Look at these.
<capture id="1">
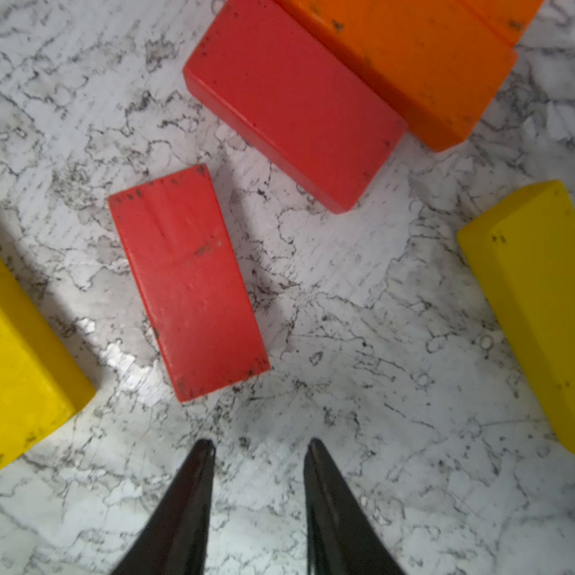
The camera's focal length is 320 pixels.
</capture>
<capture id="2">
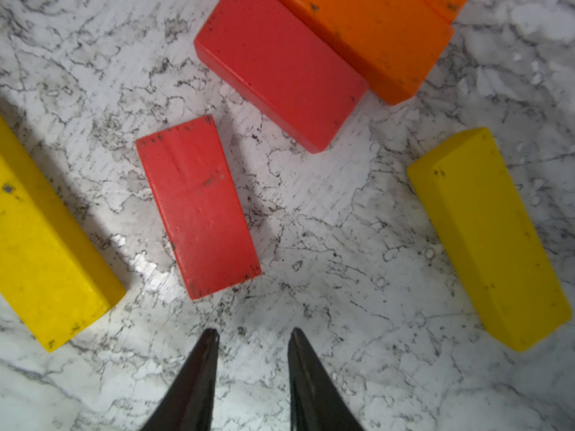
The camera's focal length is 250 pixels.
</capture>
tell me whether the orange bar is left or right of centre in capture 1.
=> Right
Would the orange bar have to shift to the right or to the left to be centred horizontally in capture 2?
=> Left
